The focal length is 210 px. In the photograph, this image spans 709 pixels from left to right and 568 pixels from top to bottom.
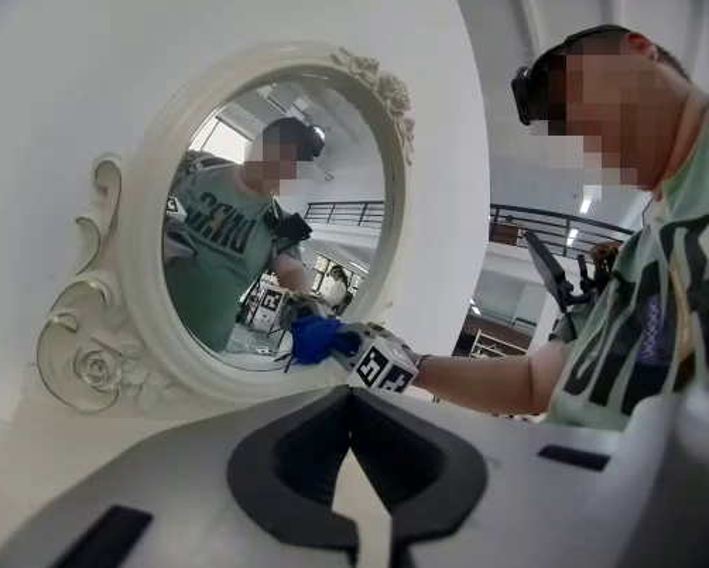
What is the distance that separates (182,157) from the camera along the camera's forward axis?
0.176 metres

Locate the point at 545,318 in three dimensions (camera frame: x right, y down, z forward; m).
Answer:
(3.274, 0.599, 2.945)

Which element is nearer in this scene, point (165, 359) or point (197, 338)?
point (165, 359)

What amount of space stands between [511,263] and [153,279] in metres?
4.568

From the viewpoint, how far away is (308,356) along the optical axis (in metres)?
0.416

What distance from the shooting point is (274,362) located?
15.19 inches

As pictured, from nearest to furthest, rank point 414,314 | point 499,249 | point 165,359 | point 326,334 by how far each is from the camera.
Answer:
1. point 165,359
2. point 326,334
3. point 414,314
4. point 499,249

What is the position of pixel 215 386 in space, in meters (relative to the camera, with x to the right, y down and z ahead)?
(-0.218, 0.163, 0.281)

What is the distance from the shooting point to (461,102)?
0.721 meters

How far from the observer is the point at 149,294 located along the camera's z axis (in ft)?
0.610

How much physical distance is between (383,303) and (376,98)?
46.8cm

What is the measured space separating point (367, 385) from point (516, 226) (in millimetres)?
5013

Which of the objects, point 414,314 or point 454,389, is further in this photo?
point 414,314

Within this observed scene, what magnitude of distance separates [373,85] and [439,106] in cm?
41.6

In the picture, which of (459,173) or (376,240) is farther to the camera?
(459,173)

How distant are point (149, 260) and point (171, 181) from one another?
3.58 inches

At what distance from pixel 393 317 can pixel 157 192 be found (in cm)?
58.8

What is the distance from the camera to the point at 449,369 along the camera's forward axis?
34.2cm

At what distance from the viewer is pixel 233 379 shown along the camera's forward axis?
0.310m

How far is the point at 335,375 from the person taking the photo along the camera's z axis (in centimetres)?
49.4

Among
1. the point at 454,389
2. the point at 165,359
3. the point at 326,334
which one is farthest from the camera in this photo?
the point at 326,334

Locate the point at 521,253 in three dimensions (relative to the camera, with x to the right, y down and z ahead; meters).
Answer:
(3.104, -0.554, 3.377)

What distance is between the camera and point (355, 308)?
0.529 m
